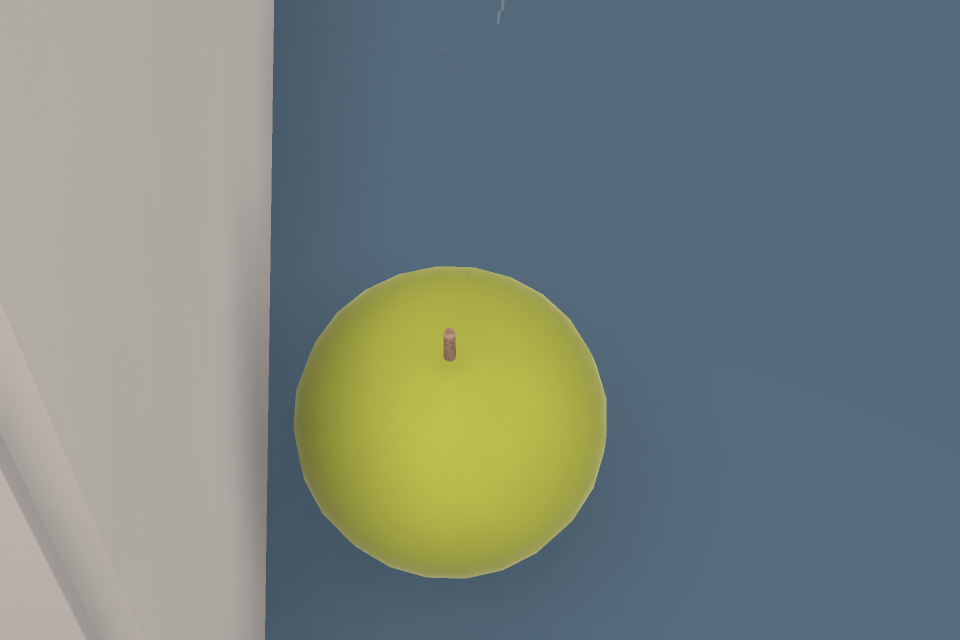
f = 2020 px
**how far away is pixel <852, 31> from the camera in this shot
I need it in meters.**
0.533 m.

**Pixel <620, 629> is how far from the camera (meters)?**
0.455 m.

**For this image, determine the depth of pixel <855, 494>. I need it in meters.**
0.471 m.

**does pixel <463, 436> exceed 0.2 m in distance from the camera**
Yes.

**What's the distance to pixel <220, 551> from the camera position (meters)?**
0.367 m.

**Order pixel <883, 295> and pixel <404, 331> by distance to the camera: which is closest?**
Pixel <404, 331>.

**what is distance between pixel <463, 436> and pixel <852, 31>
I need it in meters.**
0.187 m.

